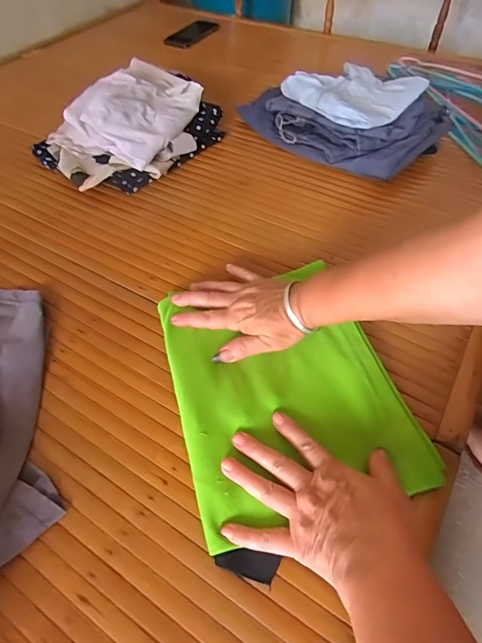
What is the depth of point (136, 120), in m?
0.606
